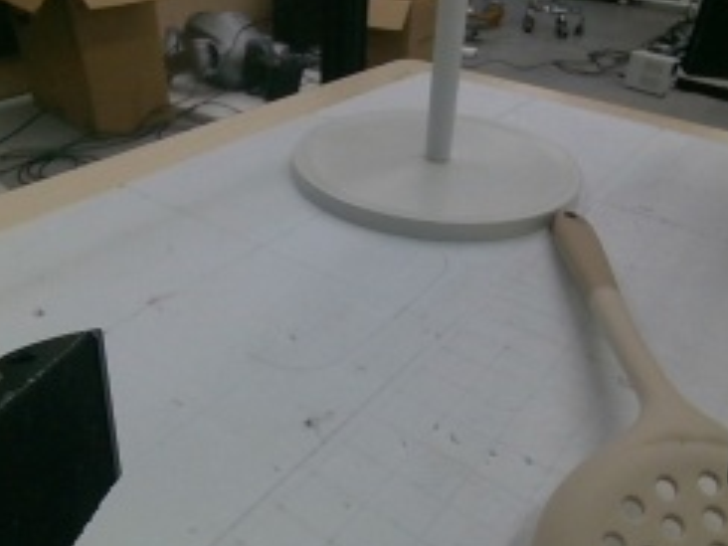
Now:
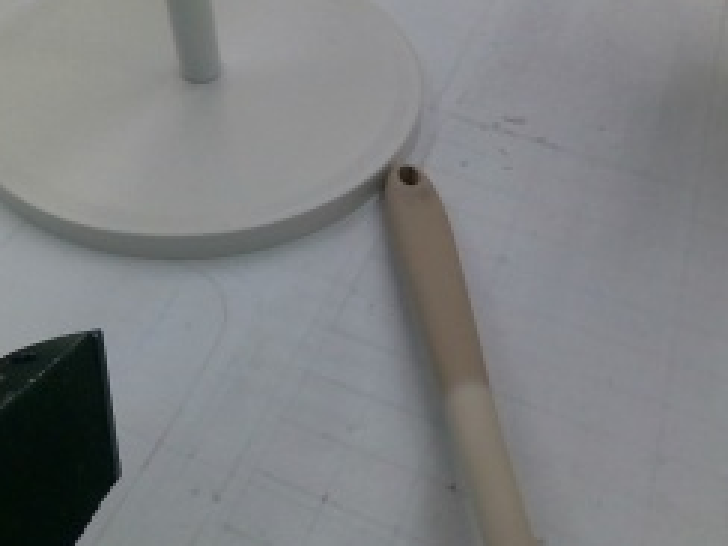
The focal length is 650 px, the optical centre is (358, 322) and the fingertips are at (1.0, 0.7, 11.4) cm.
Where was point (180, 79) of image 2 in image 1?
[424, 159]
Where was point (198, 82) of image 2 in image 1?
[435, 161]
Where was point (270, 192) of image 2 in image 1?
[479, 211]
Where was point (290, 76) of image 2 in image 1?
[494, 166]
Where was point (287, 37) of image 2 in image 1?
[492, 150]
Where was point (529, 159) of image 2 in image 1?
[654, 228]
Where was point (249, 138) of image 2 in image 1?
[466, 189]
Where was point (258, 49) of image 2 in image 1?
[474, 153]
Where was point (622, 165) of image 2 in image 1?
[725, 239]
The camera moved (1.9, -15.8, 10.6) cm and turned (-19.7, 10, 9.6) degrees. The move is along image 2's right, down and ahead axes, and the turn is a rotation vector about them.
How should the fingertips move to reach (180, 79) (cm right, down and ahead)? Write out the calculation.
Same point in image 1: (424, 159)
Lens distortion: small
With the camera's turn undone = (424, 159) rotated by (19.7, -10, -9.6) degrees = (257, -113)
Disparity in y = -113 - 79 = -192 px
Pixels from centre = -113 - 322 = -435 px
Depth = (focal length * move down - pixels from centre * move ahead) / disparity = (650 * (-15.8) - (-435) * 10.6) / (-192) = (-10270 - (-4611)) / (-192) = -5659 / (-192) = 29.5 cm
Right of the camera: about -8.2 cm
Down from the camera: about -11.2 cm
Offset = (right, down, depth) - fingertips = (-8.2, -11.2, 29.5) - (1.0, 0.7, 11.4) = (-9.2, -11.9, 18.1) cm
Between the fingers? no
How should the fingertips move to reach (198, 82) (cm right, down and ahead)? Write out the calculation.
Same point in image 1: (435, 161)
Lens distortion: small
With the camera's turn undone = (435, 161) rotated by (19.7, -10, -9.6) degrees = (270, -112)
Disparity in y = -112 - 82 = -194 px
Pixels from centre = -112 - 322 = -434 px
Depth = (focal length * move down - pixels from centre * move ahead) / disparity = (650 * (-15.8) - (-434) * 10.6) / (-194) = (-10270 - (-4600.4)) / (-194) = -5669.6 / (-194) = 29.2 cm
Right of the camera = (x - centre x) * depth / focal length = (198 - 358) * 29.2 / 650 = -7.2 cm
Down from the camera = (y - centre y) * depth / focal length = (82 - 322) * 29.2 / 650 = -10.8 cm
Offset = (right, down, depth) - fingertips = (-7.2, -10.8, 29.2) - (1.0, 0.7, 11.4) = (-8.2, -11.5, 17.8) cm
Between the fingers? no
